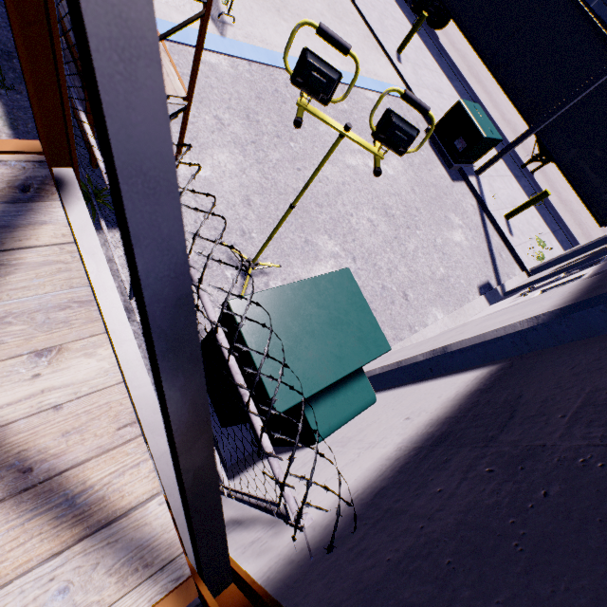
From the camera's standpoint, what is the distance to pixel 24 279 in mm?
1103

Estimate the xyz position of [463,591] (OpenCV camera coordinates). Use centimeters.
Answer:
(35, 63, 67)

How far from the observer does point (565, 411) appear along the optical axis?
1.16 meters

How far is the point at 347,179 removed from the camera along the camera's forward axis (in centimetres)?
632

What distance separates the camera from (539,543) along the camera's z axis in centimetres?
69

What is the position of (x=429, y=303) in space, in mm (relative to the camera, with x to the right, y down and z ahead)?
(2486, 9, 6004)

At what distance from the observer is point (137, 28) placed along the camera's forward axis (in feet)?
1.23

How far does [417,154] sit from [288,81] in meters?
4.00

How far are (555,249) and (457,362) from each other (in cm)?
1116

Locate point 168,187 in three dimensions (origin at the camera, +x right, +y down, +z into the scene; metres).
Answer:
(-0.20, -0.18, 0.46)

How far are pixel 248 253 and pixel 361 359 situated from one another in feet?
8.26

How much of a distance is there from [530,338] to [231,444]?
9.19 ft

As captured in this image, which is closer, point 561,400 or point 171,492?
point 171,492

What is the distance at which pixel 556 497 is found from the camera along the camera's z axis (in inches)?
31.2

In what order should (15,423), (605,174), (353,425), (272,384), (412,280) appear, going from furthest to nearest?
1. (605,174)
2. (412,280)
3. (353,425)
4. (272,384)
5. (15,423)

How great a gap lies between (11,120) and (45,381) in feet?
14.0

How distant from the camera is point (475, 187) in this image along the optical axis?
919cm

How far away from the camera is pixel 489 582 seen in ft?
2.15

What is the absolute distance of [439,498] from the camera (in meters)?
1.01

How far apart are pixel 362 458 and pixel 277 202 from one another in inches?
170

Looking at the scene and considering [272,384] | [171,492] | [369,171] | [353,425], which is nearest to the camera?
[171,492]

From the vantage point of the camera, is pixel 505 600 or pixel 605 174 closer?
pixel 505 600

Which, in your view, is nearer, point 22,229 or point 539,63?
point 22,229
